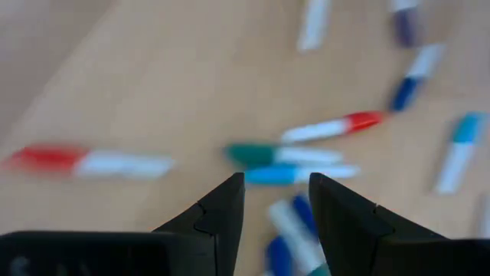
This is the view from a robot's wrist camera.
**Depth of the red marker located at (x=357, y=121) from the viewer, in centimetres? Just the number.**
20.3

**Lateral shift needed to align the end effector with the red marker located at (x=357, y=121), in centimetres? Just the number. Use signs: + is right.**
8.0

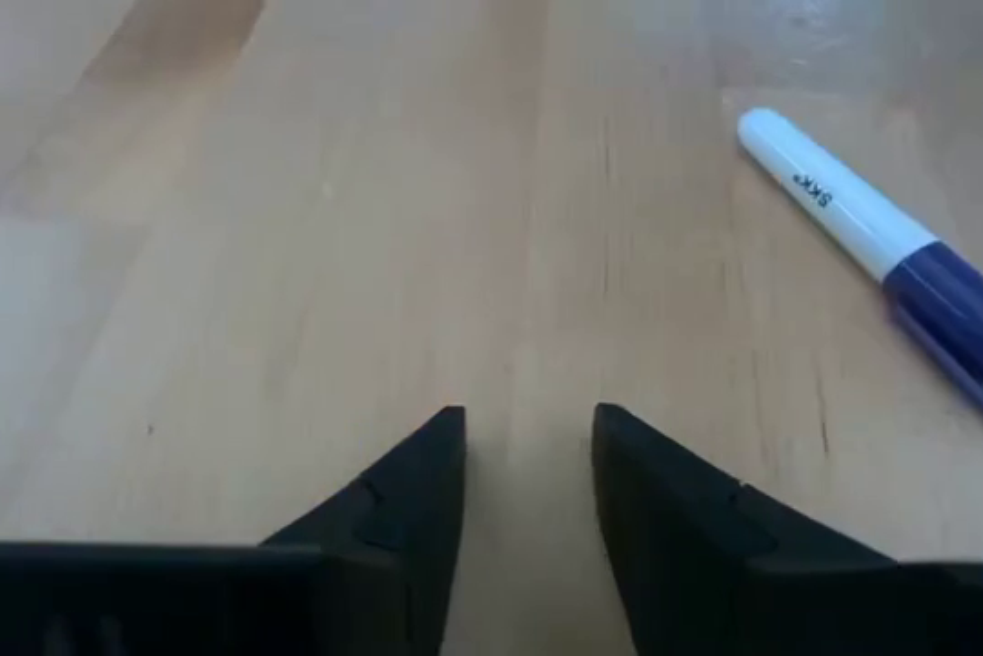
**Depth of the marker from the viewer, in centimetres? Just the number.**
10.5

**Lateral shift needed to align the end effector with the marker, in centimetres? Just the number. Use signs: + is right.**
7.9

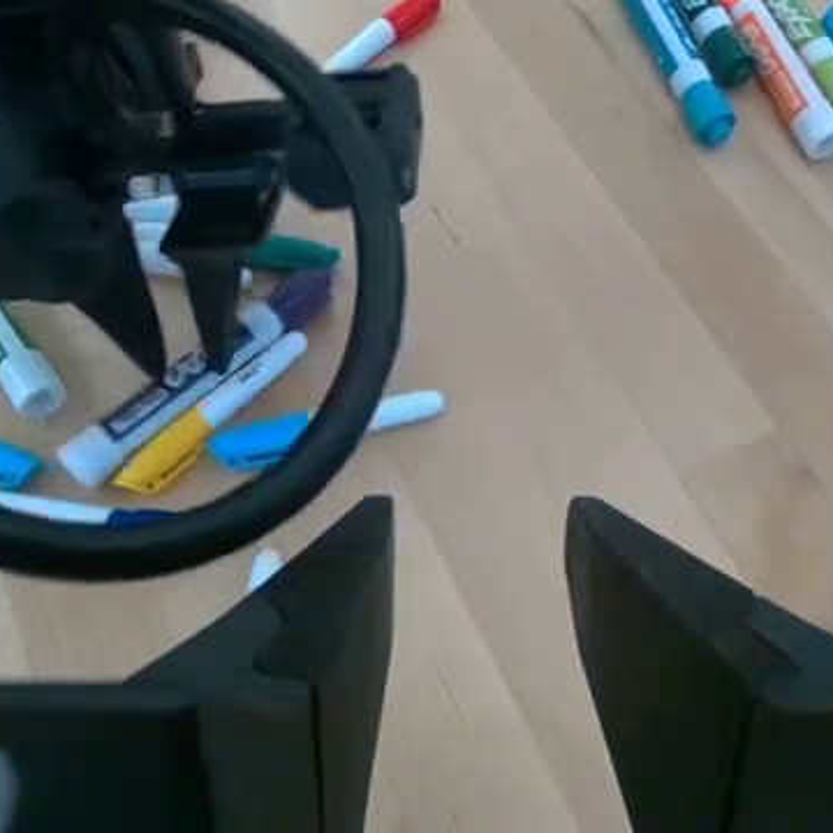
**Depth of the dark green marker located at (x=725, y=49) from the viewer, in centimetres? Just the number.**
35.7

**Lateral shift needed to align the end effector with the dark green marker located at (x=725, y=49), in centimetres? Just the number. Count right as positive.**
13.7

